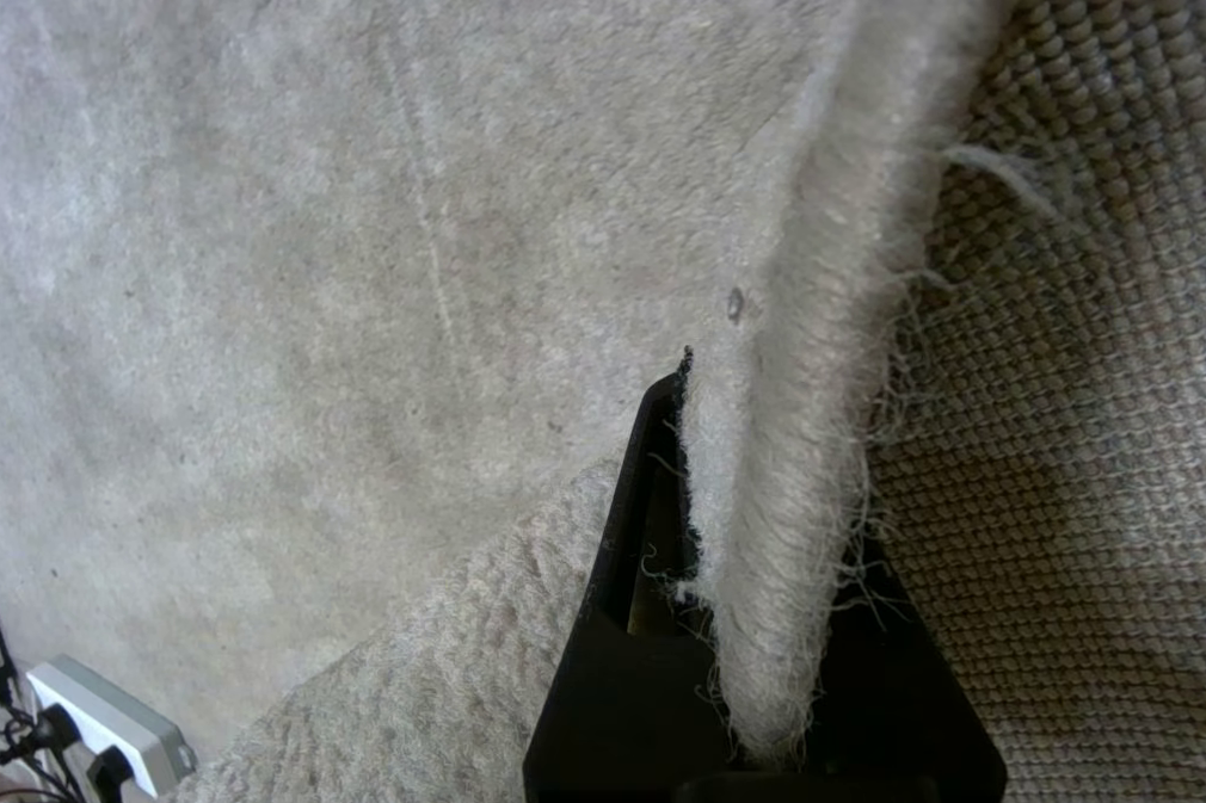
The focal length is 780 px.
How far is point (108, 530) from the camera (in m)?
0.586
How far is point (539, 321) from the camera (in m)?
0.278
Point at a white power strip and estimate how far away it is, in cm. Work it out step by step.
Pixel: (116, 720)
Opposite edges: (89, 748), (129, 696)
Apparent span = √((129 − 89)² + (748 − 696)²) = 66 px
Physical span ≈ 5.9 cm
Distance = focal length × physical span ÷ apparent span = 780 × 5.9 ÷ 66 = 69.7 cm
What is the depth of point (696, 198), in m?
0.227
